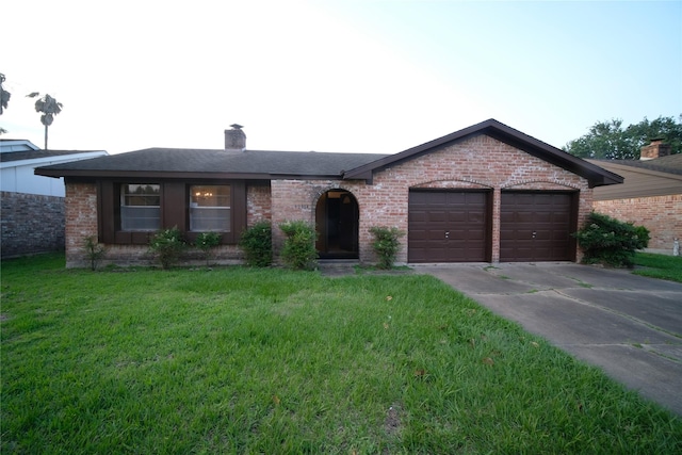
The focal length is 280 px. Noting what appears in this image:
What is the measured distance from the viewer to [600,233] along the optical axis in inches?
312

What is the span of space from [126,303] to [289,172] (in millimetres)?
4968

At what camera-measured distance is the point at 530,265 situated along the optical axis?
8.14 metres

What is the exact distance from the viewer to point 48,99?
26516mm

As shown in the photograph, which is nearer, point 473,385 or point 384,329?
point 473,385

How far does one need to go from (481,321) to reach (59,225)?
15.9m

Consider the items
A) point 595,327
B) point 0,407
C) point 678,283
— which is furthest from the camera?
point 678,283

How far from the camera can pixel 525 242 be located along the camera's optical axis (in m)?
8.62

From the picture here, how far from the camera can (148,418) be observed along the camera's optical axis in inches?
78.5

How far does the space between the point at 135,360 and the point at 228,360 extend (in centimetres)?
96

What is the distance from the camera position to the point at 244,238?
7781mm

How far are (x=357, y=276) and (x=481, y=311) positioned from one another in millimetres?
3019

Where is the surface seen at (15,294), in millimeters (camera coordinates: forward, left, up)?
(5039, 5961, -1229)

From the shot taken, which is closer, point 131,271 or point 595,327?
point 595,327

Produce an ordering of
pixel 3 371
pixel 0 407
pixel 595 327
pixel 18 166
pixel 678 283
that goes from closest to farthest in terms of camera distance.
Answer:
pixel 0 407 → pixel 3 371 → pixel 595 327 → pixel 678 283 → pixel 18 166

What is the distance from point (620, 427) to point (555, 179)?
8.52m

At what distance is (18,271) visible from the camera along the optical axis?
7.18m

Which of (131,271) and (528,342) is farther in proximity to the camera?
(131,271)

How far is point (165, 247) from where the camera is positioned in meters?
7.52

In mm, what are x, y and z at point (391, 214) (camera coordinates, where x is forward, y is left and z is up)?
(8117, -1493, 377)

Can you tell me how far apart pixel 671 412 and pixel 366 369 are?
2.33 meters

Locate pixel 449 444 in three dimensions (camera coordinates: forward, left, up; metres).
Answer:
(1.81, -0.71, -1.43)

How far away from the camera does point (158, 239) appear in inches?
299
